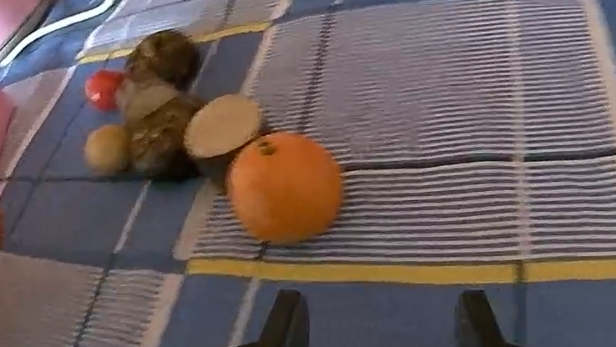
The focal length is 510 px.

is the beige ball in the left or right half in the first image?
Left.
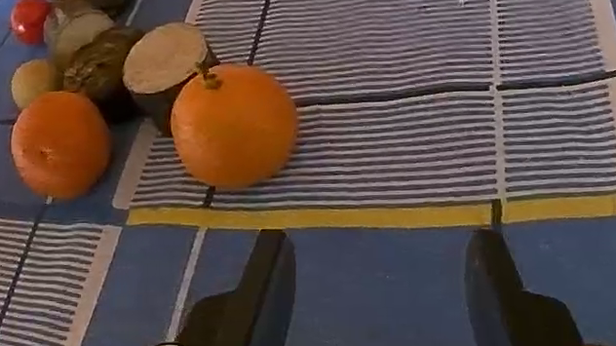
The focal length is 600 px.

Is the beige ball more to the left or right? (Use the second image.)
Left.
